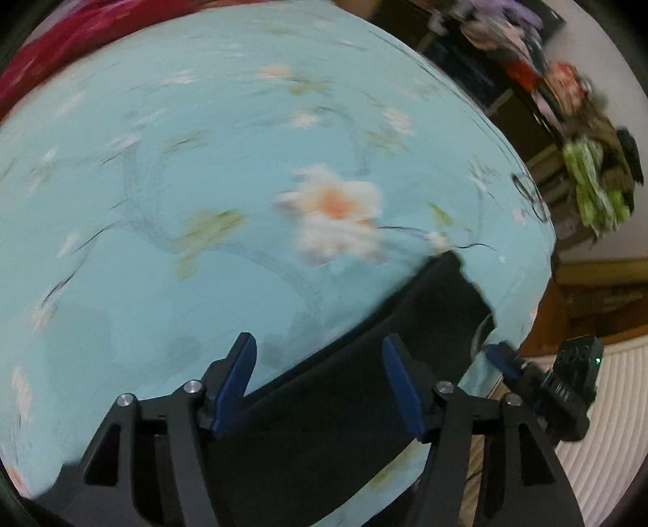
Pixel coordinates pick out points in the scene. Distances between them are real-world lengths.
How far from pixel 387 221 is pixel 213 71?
32.2 cm

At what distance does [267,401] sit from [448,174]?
1.068ft

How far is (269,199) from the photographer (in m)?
0.215

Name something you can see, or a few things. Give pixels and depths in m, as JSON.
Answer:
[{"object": "light blue flowered bedsheet", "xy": [202, 182], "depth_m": 0.203}]

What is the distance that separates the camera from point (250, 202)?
209mm

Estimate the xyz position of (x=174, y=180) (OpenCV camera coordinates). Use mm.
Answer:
(-135, -86, 196)

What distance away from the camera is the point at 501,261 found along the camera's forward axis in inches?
10.56

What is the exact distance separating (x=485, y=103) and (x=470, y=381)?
181.1 centimetres

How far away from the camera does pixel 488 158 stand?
0.329 metres

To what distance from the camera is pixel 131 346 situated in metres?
0.151

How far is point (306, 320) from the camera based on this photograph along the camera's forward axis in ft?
0.626

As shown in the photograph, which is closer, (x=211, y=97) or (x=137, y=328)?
(x=137, y=328)

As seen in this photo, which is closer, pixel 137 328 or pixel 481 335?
pixel 137 328

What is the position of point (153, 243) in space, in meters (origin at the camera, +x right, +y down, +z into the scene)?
(-0.139, -0.025, 0.177)

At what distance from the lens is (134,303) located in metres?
0.161

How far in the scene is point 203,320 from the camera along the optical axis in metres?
0.173

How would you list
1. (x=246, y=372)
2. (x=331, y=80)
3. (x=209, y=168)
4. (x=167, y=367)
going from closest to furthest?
(x=246, y=372) → (x=167, y=367) → (x=209, y=168) → (x=331, y=80)

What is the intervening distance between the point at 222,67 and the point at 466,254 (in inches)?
16.41
